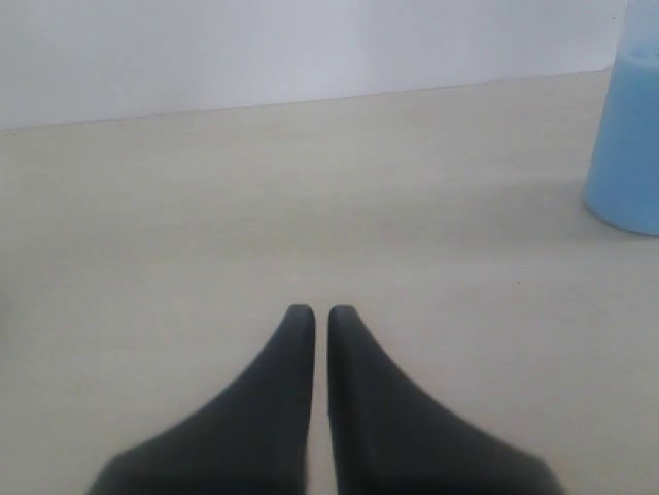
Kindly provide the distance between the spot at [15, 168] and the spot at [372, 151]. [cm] 40.0cm
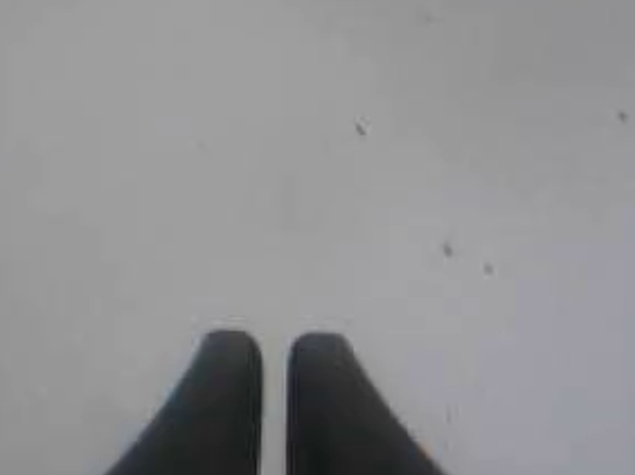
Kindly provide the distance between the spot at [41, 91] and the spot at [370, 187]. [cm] 19.4cm
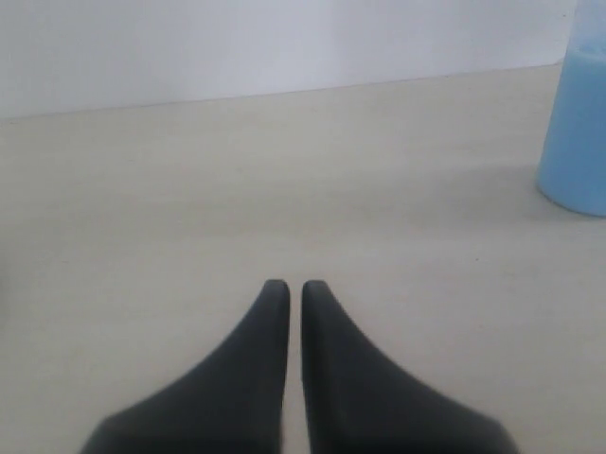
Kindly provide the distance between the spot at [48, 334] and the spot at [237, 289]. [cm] 13.6cm
